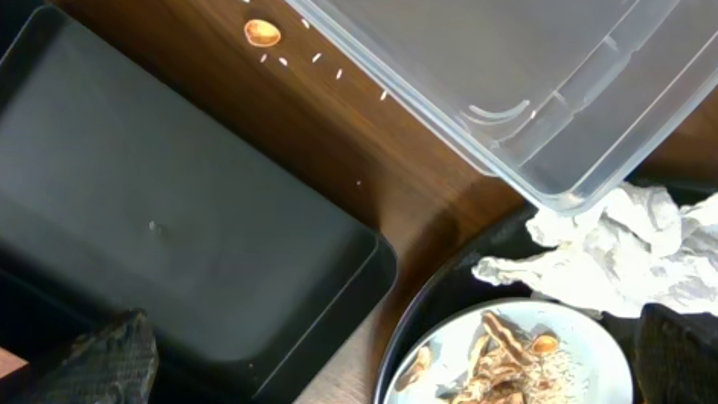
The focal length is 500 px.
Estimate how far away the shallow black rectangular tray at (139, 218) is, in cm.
30.0
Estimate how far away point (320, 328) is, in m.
0.345
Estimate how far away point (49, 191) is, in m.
0.307
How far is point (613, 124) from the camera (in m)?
0.260
